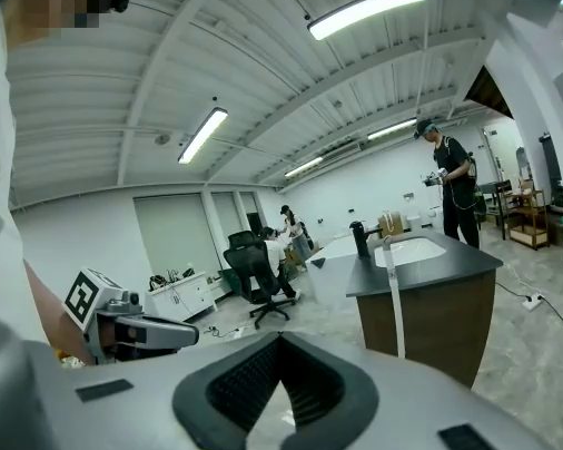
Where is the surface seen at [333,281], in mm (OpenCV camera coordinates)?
(585, 625, 1779)

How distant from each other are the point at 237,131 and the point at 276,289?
2548mm

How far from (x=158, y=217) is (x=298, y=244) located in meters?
2.824

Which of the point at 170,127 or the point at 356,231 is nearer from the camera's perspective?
the point at 356,231

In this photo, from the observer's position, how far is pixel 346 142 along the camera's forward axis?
4116 millimetres

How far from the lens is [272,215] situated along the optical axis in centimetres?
516.3

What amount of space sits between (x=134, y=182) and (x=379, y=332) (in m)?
3.731

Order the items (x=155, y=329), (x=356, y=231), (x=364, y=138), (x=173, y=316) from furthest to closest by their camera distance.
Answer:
1. (x=364, y=138)
2. (x=173, y=316)
3. (x=356, y=231)
4. (x=155, y=329)

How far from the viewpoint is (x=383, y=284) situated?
0.429m

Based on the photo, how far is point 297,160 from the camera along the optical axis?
163.14 inches

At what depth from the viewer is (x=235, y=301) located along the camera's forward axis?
296.7 cm

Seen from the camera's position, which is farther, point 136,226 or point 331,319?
point 136,226

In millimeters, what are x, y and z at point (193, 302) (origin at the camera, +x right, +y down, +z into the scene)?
(-1455, 1224, 2385)

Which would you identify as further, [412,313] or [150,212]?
[150,212]

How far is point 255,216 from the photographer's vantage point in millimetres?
4907

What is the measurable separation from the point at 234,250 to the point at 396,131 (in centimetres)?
482.3

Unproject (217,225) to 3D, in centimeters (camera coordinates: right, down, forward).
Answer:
(-145.7, -0.7, 373.2)

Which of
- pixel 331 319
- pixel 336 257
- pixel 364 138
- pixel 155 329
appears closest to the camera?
pixel 155 329

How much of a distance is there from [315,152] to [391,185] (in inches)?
88.36

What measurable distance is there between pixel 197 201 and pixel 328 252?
3064mm

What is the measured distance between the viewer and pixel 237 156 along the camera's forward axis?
3.096m

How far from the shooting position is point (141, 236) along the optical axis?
244.1 centimetres

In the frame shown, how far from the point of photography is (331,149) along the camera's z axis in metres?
4.343
